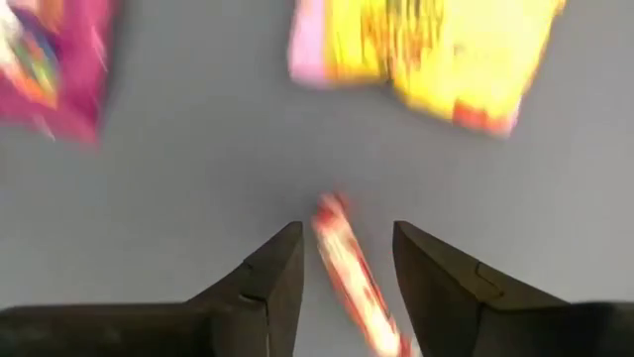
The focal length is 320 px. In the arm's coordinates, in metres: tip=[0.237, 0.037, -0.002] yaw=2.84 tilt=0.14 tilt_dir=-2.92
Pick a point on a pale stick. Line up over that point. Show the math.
Pale stick: pixel (354, 278)
Where the gripper would land: (345, 225)
Gap right in the picture ≈ 0.003 m
Gap up in the picture ≈ -0.019 m
Picture right, in the arm's axes = (cos(yaw), sin(yaw)) = (cos(2.84), sin(2.84)) = (-0.955, 0.297)
Picture up, in the arm's axes = (-sin(yaw), cos(yaw)) = (-0.297, -0.955)
Move = gap right * picture right + gap up * picture up = 0.003 * (-0.955, 0.297) + (-0.019) * (-0.297, -0.955) = (0.003, 0.019) m
New position = tip + move = (0.237, 0.037) + (0.003, 0.019) = (0.240, 0.056) m
Length of the move = sqrt(0.003^2 + 0.019^2) = 0.019 m
Lined up before the move (within 0.02 m)? 0.019 < 0.02, so yes
